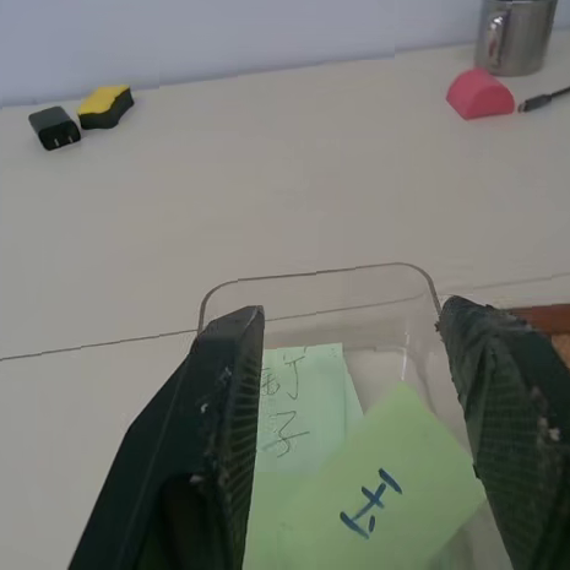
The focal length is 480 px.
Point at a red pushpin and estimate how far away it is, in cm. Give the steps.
Position in the image: (478, 95)
Endpoints: (446, 98), (508, 88)
Size in the image = sqrt((508 - 446)**2 + (98 - 88)**2) = 63 px
Physical size ~ 5.9 cm
Distance = focal length * physical size / size in the image = 480 * 5.9 / 63 = 45.0 cm
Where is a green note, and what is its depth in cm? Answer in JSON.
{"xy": [399, 489], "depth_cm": 18.2}
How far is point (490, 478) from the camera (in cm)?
7.9
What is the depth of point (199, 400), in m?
0.067
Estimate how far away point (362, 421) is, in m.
0.208
